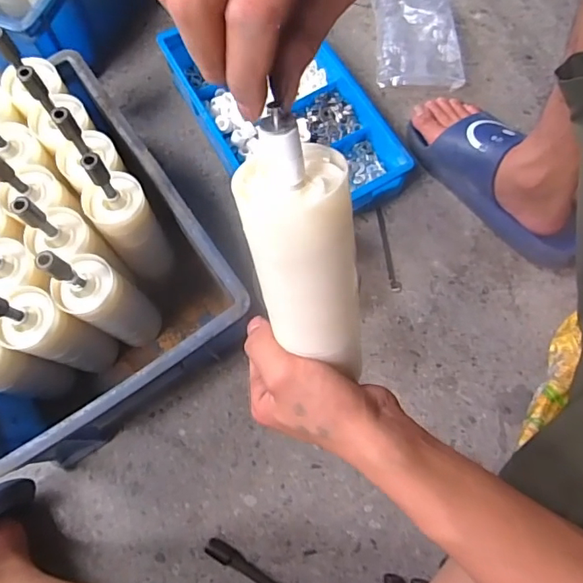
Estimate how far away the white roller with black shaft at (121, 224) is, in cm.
53.2
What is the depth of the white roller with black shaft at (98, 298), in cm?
52.3
